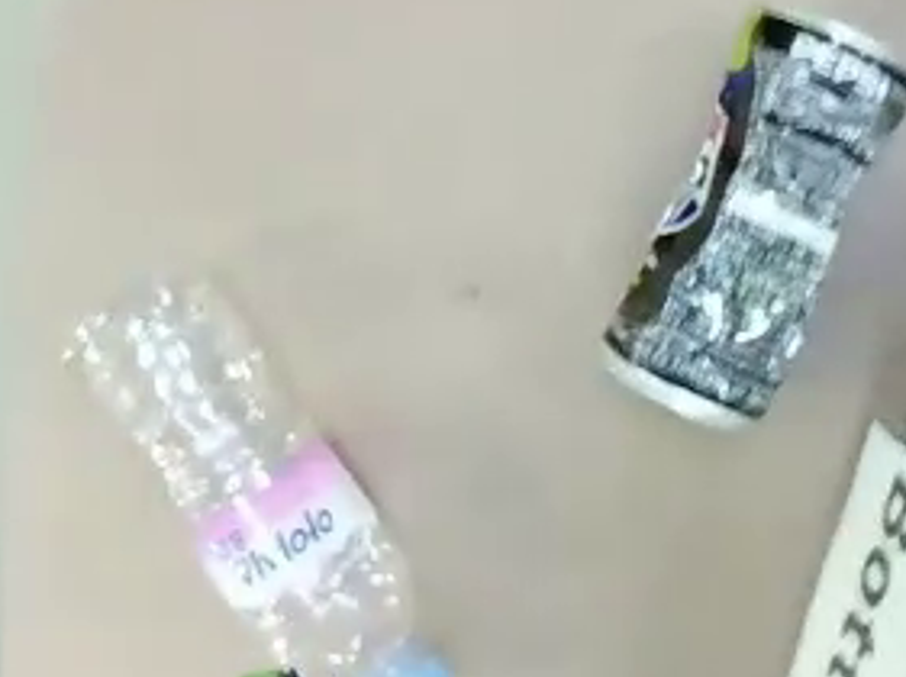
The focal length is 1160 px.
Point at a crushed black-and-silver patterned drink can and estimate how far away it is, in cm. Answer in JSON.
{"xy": [707, 330], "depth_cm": 30.4}
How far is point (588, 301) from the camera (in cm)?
35.7
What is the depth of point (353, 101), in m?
0.363
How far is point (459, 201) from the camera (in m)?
0.361
